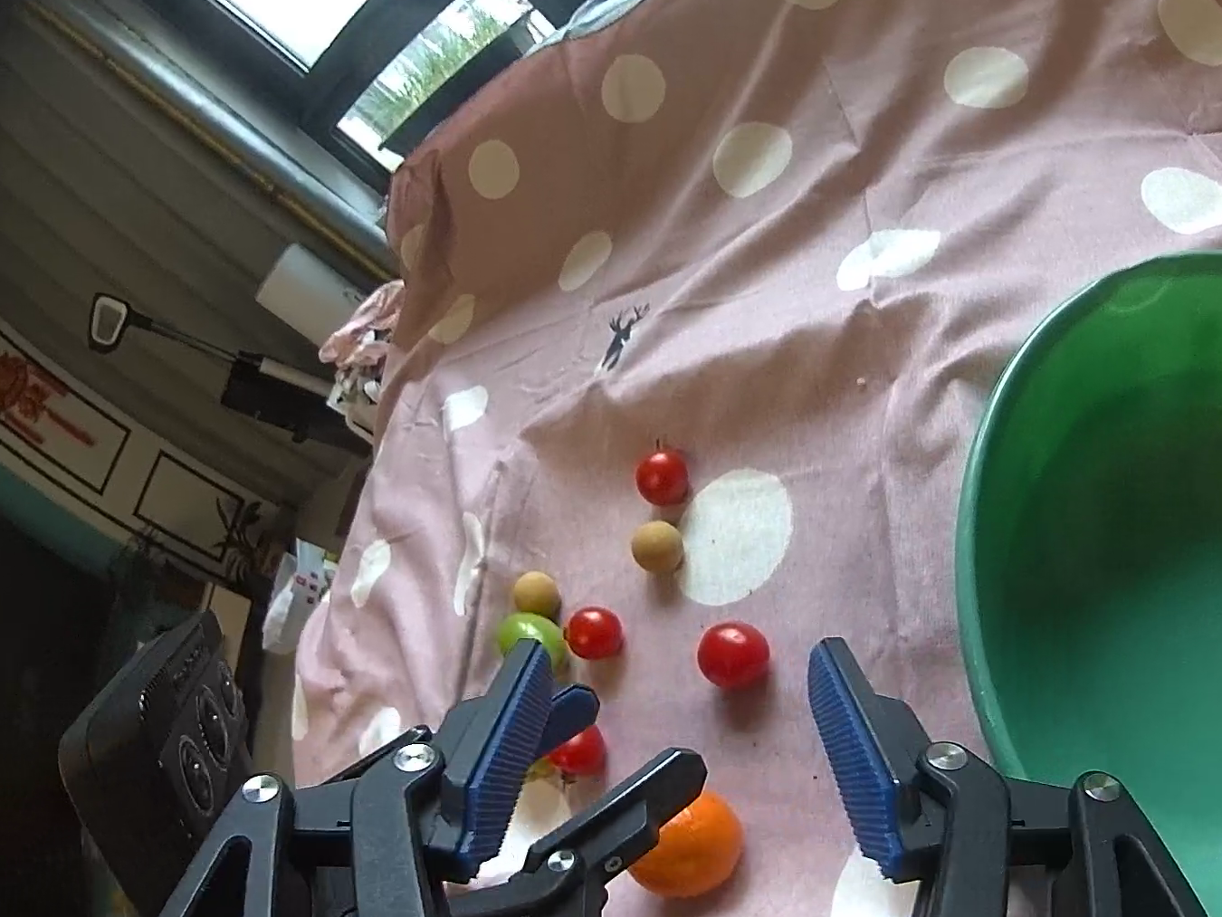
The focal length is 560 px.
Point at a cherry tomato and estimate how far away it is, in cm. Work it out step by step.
Pixel: (734, 654)
Opposite edges: (697, 655), (770, 655)
Size in the image = 770 - 697 = 73 px
True size: about 3.0 cm
Distance = focal length * true size / size in the image = 560 * 3.0 / 73 = 23.0 cm
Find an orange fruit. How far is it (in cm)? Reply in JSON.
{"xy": [699, 847], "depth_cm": 17.2}
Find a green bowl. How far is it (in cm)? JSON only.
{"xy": [1151, 626], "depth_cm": 14.1}
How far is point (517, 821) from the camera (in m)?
0.257
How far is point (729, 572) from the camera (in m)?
0.262
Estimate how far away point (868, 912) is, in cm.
14.4
